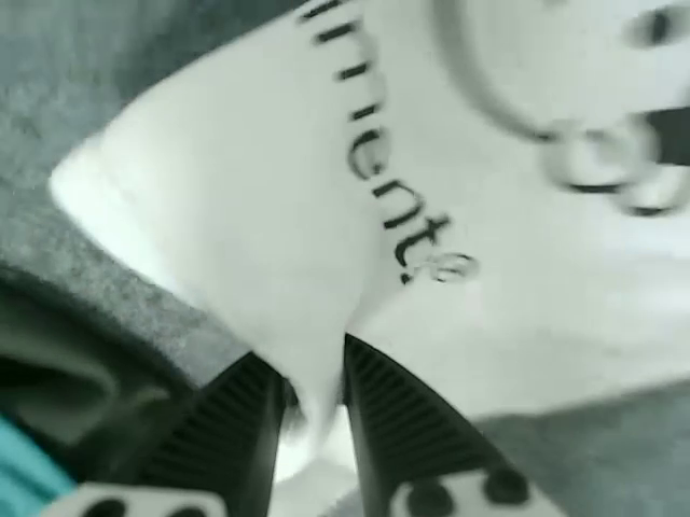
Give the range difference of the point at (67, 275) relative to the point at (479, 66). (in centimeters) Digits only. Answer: 2.4
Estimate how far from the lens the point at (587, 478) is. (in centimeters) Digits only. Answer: 20.7
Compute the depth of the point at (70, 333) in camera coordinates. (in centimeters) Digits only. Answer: 15.2
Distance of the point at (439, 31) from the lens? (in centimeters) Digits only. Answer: 12.5
